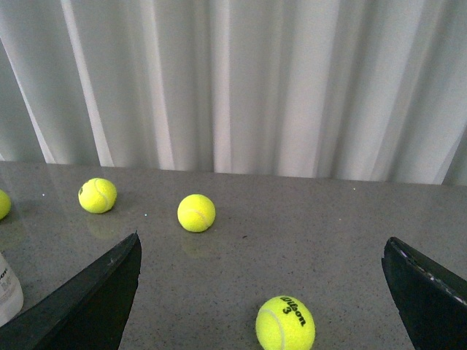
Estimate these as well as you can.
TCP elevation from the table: 27.9 centimeters
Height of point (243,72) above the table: 24.2 centimeters
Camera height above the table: 34.8 centimeters
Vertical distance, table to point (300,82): 22.2 centimeters
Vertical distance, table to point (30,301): 0.0 centimeters
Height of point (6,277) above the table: 7.3 centimeters
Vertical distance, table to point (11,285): 6.0 centimeters
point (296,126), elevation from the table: 12.4 centimeters
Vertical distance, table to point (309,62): 26.3 centimeters
